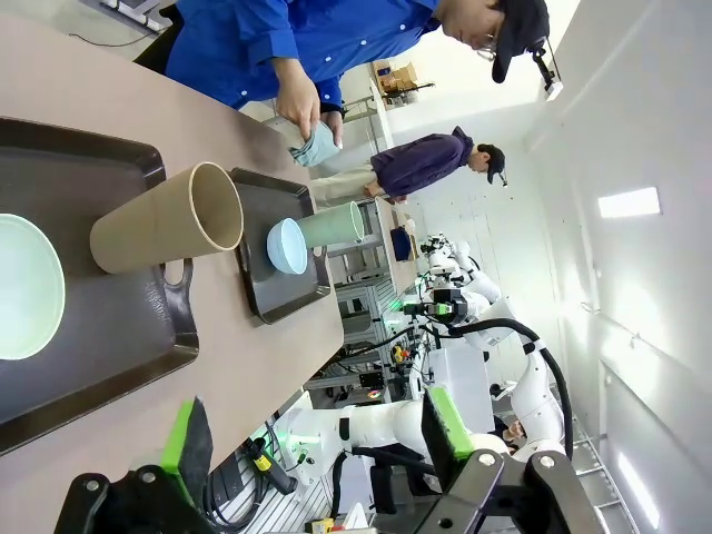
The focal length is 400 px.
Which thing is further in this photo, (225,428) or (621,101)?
(621,101)

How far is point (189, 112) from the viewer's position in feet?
2.009

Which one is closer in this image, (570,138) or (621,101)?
(621,101)

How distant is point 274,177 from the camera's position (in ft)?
2.747

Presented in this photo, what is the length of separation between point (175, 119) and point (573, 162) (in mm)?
3761

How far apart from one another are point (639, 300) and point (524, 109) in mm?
2305

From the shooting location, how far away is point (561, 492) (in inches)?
3.03

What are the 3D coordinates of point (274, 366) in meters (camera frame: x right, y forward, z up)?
(-0.137, 0.737, -0.171)

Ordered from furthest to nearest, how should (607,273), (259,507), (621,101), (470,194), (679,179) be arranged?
(470,194), (607,273), (621,101), (679,179), (259,507)

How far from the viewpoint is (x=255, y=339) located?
2.280 ft

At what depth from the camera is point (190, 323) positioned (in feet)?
1.643

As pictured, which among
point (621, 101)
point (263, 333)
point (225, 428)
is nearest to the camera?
point (225, 428)

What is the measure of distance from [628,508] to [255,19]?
440.5cm

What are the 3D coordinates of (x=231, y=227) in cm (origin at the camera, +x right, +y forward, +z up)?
(-11.8, 39.8, 4.9)

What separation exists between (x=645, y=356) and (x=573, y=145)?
77.90 inches

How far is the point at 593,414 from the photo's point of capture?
391.4cm

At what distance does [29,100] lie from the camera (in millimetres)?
306

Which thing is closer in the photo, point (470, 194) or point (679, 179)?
point (679, 179)

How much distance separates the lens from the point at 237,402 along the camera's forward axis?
1.965ft

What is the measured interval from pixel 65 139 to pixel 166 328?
264mm

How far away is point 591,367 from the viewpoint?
3867mm

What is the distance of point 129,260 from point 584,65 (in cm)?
334.2

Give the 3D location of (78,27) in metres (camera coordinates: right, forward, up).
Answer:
(-1.194, 1.258, 1.101)
